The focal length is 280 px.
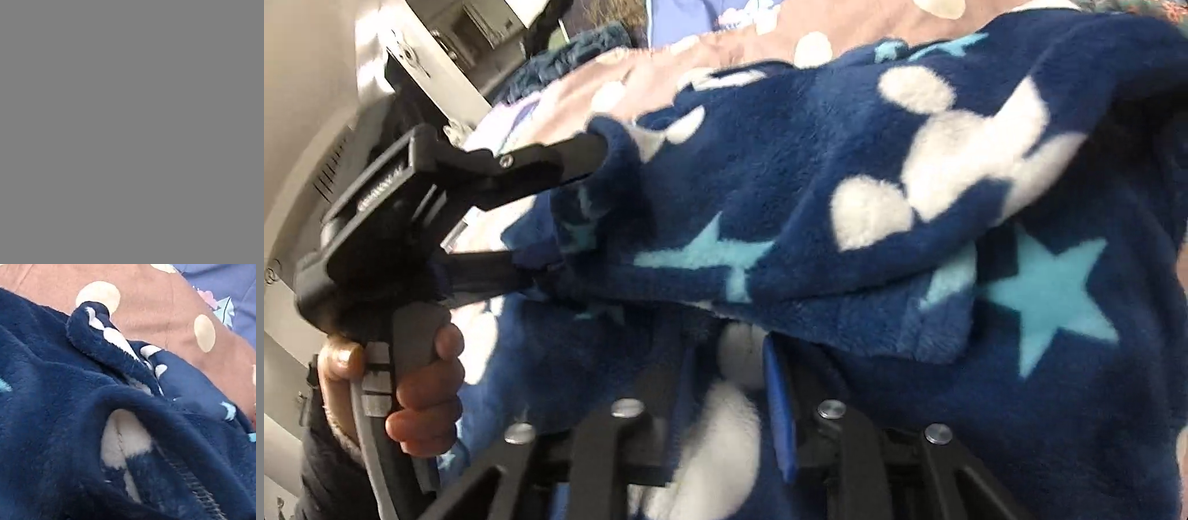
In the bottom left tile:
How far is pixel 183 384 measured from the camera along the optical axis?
0.272 metres

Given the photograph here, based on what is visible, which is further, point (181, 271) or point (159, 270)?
point (181, 271)

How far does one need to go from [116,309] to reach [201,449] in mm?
360

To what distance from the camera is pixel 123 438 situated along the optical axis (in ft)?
0.402

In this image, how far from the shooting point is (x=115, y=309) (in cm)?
43.2

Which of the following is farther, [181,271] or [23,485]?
[181,271]

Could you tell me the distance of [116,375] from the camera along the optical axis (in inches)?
8.18

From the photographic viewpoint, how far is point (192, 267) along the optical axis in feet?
2.525

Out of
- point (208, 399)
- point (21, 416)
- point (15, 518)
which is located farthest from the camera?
point (208, 399)

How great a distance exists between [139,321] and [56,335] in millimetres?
265

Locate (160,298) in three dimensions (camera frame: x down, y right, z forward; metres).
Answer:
(-0.164, 0.051, 0.460)

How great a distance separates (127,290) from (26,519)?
0.411 metres

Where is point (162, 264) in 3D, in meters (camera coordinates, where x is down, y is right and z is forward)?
(-0.263, 0.060, 0.520)

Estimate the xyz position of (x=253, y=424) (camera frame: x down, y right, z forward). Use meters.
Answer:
(0.053, 0.225, 0.460)

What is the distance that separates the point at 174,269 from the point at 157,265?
47mm

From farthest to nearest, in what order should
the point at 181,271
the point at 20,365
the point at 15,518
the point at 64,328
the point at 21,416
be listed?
the point at 181,271 > the point at 64,328 > the point at 20,365 > the point at 21,416 > the point at 15,518

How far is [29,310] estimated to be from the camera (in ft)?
0.636

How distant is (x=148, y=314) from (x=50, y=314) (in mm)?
263

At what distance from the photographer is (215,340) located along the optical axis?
1.639 feet

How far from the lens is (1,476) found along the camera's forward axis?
0.105 metres

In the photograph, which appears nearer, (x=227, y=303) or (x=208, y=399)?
(x=208, y=399)

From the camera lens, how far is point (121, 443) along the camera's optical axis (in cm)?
12.2
